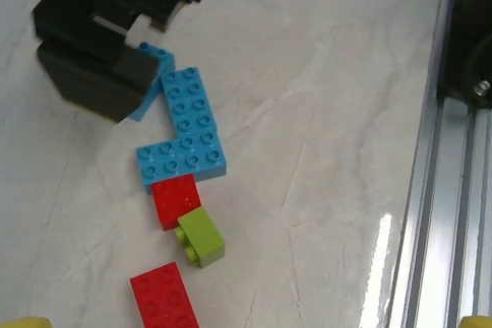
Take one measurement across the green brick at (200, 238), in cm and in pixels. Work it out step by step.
Physical span ≈ 3.9 cm
Opposite edges: (187, 213), (213, 262)
Span in pixels = √((213 - 187)² + (262 - 213)²) = 55 px
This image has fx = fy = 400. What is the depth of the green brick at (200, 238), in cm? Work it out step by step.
Depth = focal length × physical span / span in pixels = 400 × 3.9 / 55 = 28.4 cm
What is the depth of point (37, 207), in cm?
29.5
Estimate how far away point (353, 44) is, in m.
0.385
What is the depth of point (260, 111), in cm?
34.4
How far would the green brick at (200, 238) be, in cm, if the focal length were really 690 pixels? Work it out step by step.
Depth = focal length × physical span / span in pixels = 690 × 3.9 / 55 = 48.9 cm
